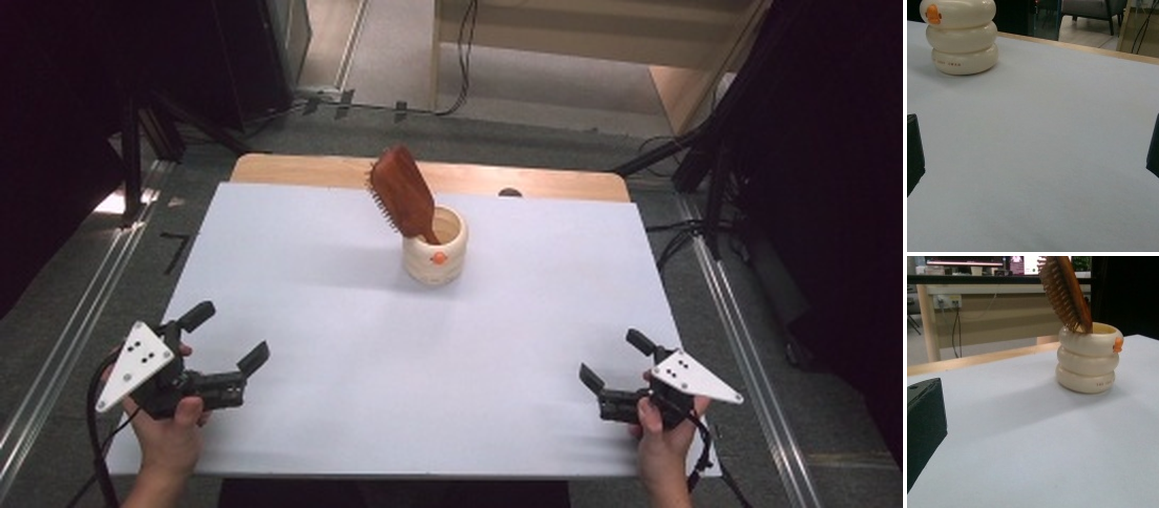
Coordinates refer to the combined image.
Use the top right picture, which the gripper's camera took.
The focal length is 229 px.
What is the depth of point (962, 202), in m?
0.162
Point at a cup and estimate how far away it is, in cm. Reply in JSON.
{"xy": [961, 36], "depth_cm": 30.0}
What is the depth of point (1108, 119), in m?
0.244
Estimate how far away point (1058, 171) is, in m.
0.184
